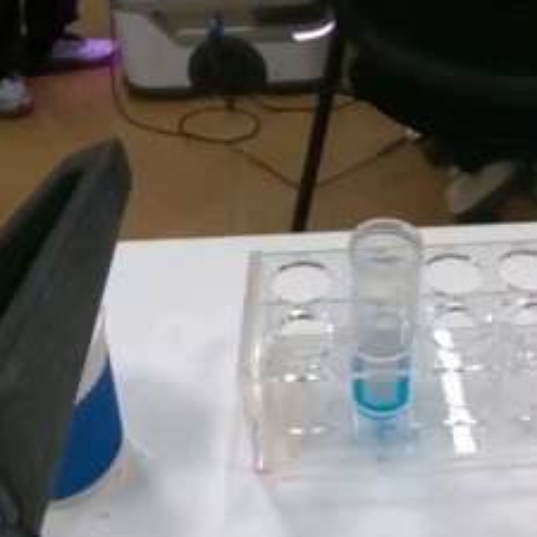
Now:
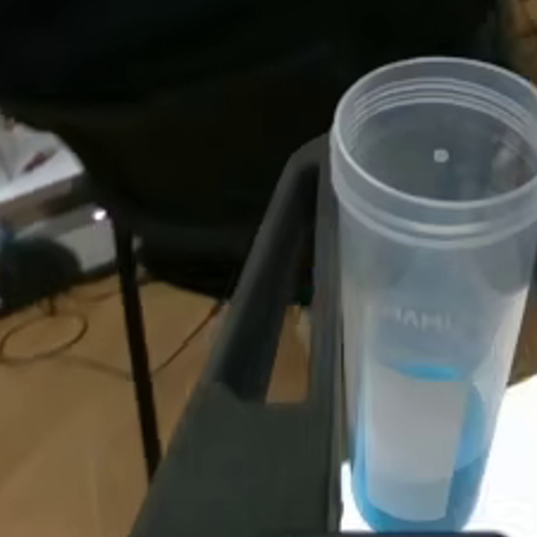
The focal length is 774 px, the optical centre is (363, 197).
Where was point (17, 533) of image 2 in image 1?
hidden
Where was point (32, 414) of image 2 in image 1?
[198, 184]
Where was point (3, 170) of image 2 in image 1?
out of view
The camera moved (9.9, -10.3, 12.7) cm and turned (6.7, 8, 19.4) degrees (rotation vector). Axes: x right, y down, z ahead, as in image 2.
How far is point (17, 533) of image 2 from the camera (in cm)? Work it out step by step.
In image 1: hidden, so can't triangulate
Estimated depth ≈ 130.3 cm
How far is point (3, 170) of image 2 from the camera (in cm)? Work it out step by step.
In image 1: out of view, so can't triangulate
Estimated depth ≈ 176.1 cm
